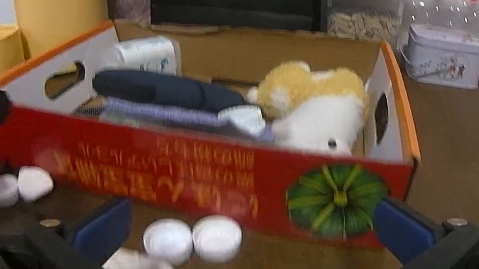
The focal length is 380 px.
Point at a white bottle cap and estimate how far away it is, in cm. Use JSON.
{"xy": [217, 236], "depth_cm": 22.0}
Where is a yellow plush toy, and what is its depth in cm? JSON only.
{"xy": [288, 84], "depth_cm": 33.7}
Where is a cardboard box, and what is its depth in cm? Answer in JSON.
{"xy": [200, 174], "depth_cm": 22.2}
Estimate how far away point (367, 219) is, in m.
0.209
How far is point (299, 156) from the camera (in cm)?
19.9
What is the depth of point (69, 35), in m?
0.463
